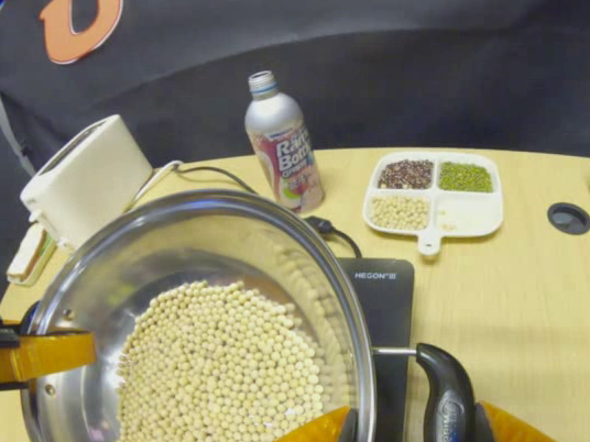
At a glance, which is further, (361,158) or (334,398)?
(361,158)

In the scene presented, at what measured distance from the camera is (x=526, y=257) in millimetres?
284

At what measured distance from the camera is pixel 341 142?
0.605 metres

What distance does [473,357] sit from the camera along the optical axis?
0.759 feet

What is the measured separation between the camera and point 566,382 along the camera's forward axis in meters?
0.185

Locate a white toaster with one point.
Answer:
(86,177)

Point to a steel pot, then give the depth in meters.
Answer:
[139,265], 0.245 meters

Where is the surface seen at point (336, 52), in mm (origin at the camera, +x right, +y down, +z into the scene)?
(40, -289, 479)

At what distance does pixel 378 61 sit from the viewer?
0.472 meters

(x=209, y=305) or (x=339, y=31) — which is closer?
(x=209, y=305)

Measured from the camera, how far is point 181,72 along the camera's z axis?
1.844 ft

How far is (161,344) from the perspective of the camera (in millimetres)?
231

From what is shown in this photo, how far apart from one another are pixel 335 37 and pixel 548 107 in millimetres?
345

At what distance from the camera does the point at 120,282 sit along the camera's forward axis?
0.798 ft

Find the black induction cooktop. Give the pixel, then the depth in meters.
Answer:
[384, 293], 0.257 meters

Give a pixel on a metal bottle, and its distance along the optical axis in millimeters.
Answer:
[283, 144], 373 millimeters

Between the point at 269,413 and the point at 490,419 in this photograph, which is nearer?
the point at 490,419

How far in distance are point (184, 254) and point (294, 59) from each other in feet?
1.345

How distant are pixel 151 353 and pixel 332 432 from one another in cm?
17.2

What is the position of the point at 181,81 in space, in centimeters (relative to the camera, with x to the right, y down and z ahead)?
(-22.4, -28.5, 57.7)

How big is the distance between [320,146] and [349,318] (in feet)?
1.709
